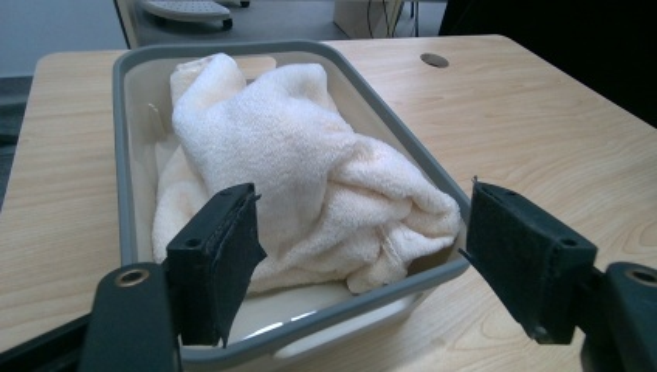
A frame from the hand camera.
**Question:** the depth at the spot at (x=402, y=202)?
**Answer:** 20.6 centimeters

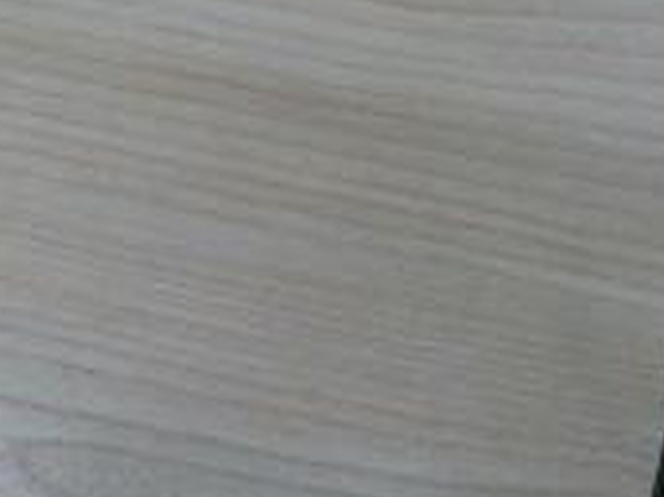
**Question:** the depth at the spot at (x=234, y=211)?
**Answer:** 14.3 centimeters

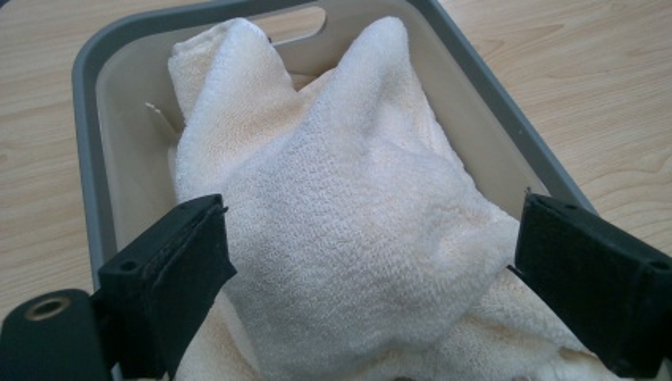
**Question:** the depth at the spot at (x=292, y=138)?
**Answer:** 12.3 centimeters

